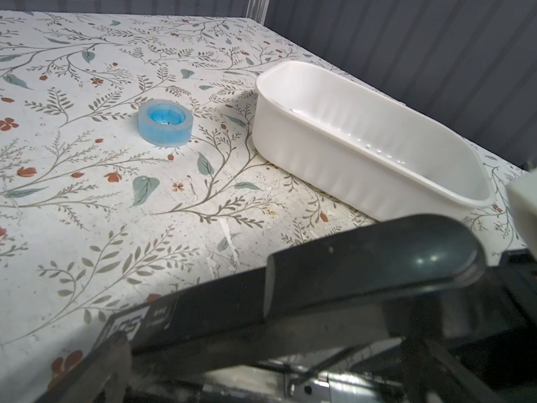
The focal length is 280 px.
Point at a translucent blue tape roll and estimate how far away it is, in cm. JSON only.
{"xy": [160, 130], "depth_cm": 25.3}
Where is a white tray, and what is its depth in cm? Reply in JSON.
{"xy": [419, 161], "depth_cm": 36.7}
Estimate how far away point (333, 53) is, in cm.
70.9
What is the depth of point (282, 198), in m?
0.261
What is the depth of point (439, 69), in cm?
58.8
